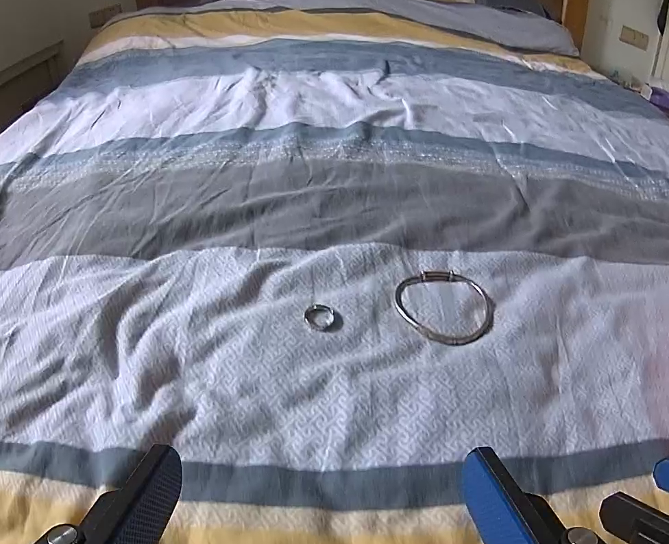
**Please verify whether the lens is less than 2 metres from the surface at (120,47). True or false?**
True.

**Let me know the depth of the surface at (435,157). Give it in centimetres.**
Depth: 47.7 centimetres.

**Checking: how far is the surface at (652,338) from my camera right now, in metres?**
0.273 metres or so.

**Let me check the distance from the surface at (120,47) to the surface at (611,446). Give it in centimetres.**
Just about 139.7 centimetres.

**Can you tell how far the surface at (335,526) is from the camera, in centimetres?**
It's 17.8 centimetres away.

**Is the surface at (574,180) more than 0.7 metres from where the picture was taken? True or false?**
False.

